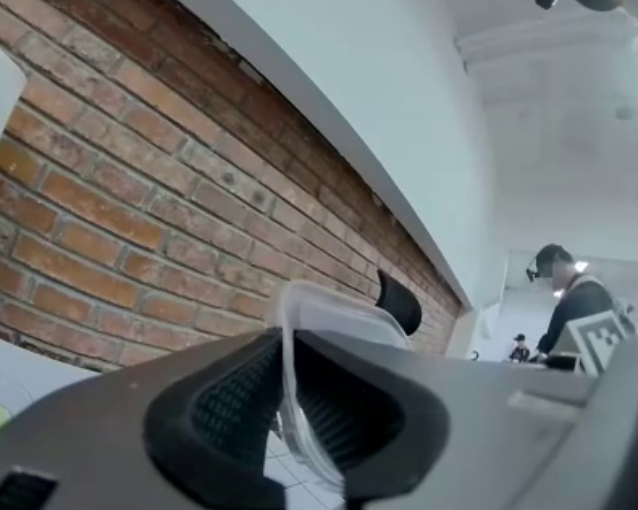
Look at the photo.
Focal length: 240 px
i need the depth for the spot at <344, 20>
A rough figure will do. 444 millimetres
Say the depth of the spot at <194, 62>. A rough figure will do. 350 millimetres
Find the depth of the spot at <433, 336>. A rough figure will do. 1796 millimetres
